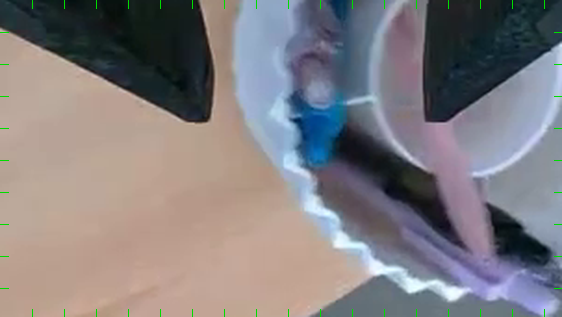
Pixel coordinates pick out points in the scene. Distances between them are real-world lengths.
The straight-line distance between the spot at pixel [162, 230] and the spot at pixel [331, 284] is 8.0 centimetres.
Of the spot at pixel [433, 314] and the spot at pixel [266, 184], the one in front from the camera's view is the spot at pixel [266, 184].
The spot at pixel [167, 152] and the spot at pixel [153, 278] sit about 5.6 centimetres from each other.
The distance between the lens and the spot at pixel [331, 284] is 27.9 centimetres.
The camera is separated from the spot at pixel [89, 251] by 26.0 centimetres.
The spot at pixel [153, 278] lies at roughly 26.6 centimetres from the camera.
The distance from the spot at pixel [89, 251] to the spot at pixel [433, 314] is 113.2 centimetres.
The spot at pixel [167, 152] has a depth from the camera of 25.7 centimetres.
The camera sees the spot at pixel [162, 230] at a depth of 26.3 centimetres.
